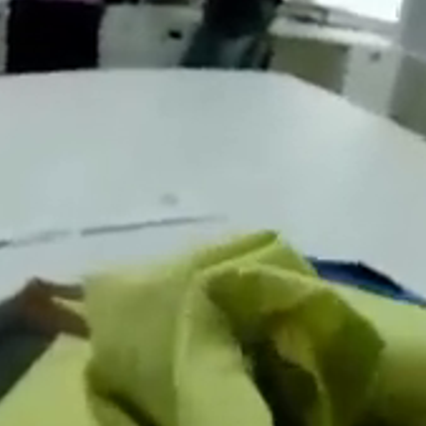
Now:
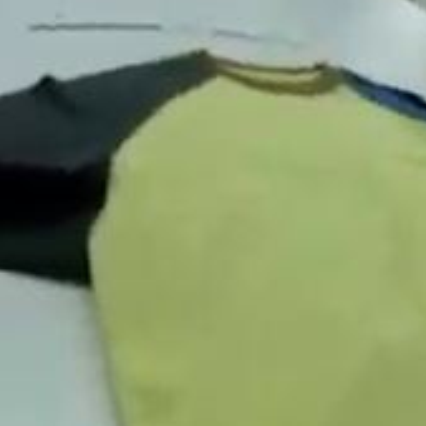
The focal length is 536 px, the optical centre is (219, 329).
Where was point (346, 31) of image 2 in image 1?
[275, 176]
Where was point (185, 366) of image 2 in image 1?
out of view
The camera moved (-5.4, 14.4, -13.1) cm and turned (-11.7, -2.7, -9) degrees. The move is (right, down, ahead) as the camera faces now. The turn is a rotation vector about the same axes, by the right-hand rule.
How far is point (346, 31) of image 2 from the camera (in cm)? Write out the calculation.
In image 1: (275, 176)
Lens distortion: too large to triangulate
Depth ≈ 59.1 cm
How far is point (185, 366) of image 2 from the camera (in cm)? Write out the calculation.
In image 1: out of view, so can't triangulate
Depth ≈ 20.8 cm
